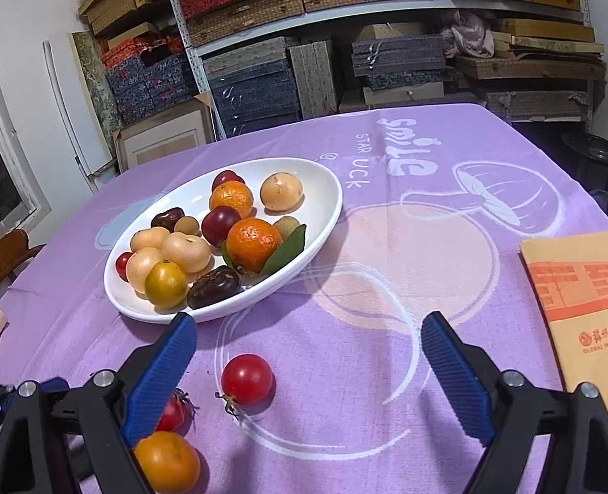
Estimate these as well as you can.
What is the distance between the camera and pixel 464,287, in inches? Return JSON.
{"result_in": 8}
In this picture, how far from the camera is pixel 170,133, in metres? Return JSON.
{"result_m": 1.31}
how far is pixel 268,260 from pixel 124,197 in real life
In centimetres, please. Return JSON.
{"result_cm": 51}
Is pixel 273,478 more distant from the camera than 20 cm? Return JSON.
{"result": false}
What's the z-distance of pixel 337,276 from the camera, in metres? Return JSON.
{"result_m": 0.24}
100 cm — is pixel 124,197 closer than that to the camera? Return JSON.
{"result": true}
